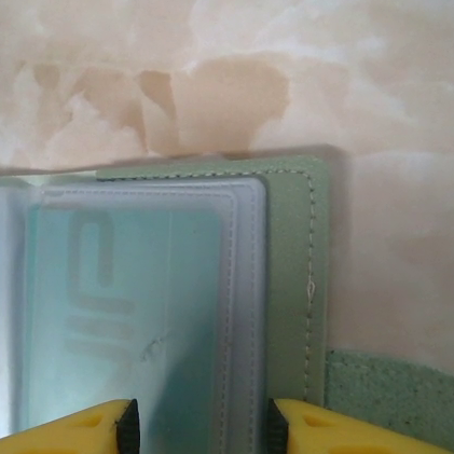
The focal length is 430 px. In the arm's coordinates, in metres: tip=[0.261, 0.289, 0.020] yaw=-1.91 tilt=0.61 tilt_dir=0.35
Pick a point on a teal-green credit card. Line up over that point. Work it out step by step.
Teal-green credit card: at (125, 310)
Spot straight below the gripper: (207, 417)
Gap right in the image ~ -0.021 m
Gap up in the image ~ 0.023 m
Image right, in the arm's axes = (cos(yaw), sin(yaw)) = (cos(-1.91), sin(-1.91)) = (-0.333, -0.943)
Image up, in the arm's axes = (-sin(yaw), cos(yaw)) = (0.943, -0.333)
Move = gap right * image right + gap up * image up = -0.021 * (-0.333, -0.943) + 0.023 * (0.943, -0.333) = (0.029, 0.012) m
New position = tip + move = (0.261, 0.289) + (0.029, 0.012) = (0.290, 0.301) m
Length of the move = sqrt(0.029**2 + 0.012**2) = 0.031 m
Lined up already (within 0.02 m)? 0.031 >= 0.02, so no
